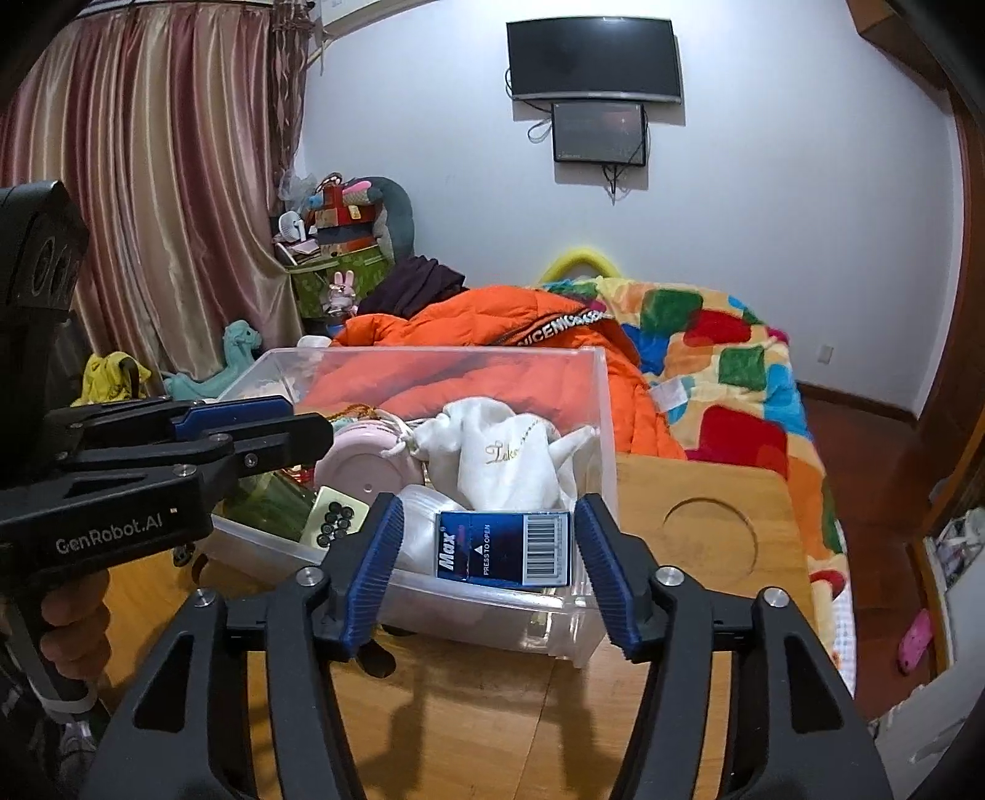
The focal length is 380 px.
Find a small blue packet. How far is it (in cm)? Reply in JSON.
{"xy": [487, 548], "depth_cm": 11.5}
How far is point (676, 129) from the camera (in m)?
1.115
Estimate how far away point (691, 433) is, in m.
0.521
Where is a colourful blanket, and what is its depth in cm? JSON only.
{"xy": [740, 415], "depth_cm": 51.0}
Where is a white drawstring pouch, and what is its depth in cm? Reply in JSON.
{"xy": [490, 456], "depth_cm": 16.2}
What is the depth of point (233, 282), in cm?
152.6
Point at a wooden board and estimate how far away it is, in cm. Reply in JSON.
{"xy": [466, 720], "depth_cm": 12.8}
